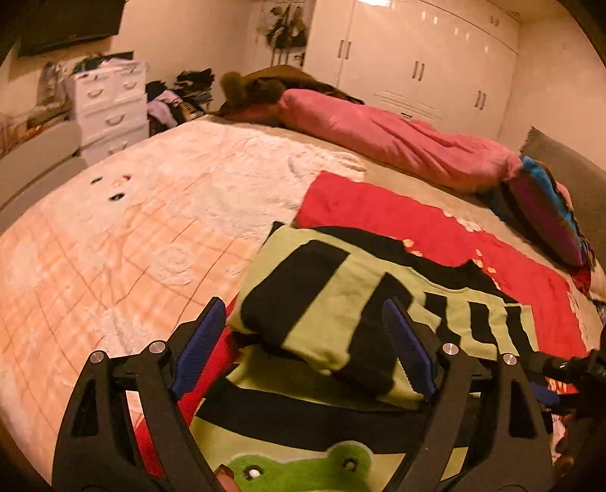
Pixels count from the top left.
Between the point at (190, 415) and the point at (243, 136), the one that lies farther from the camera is the point at (243, 136).
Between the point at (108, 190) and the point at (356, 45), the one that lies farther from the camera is the point at (356, 45).
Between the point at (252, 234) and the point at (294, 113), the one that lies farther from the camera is the point at (294, 113).
